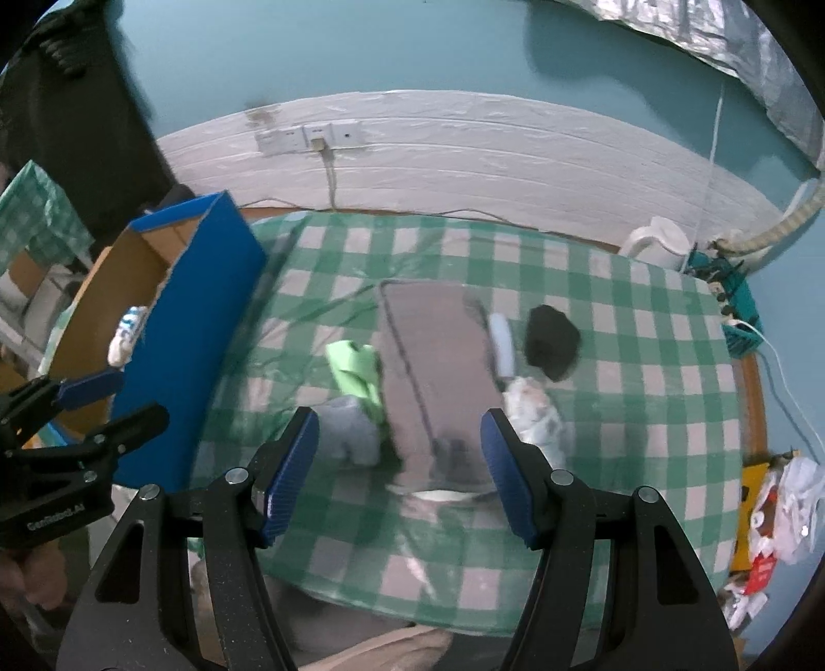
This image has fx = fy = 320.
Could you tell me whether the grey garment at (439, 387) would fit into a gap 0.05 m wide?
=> No.
